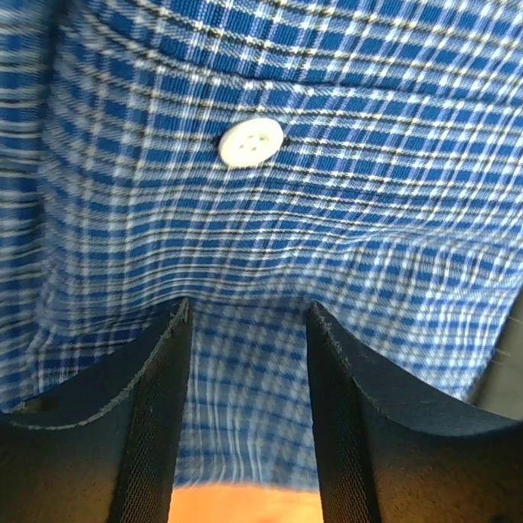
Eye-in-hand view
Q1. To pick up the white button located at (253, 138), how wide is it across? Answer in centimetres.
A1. Best guess: 1.5 cm.

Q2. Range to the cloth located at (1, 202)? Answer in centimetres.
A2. That's 12.1 cm.

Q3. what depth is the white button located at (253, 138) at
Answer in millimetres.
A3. Looks like 112 mm.

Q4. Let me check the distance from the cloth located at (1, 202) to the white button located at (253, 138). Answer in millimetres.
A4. 64 mm

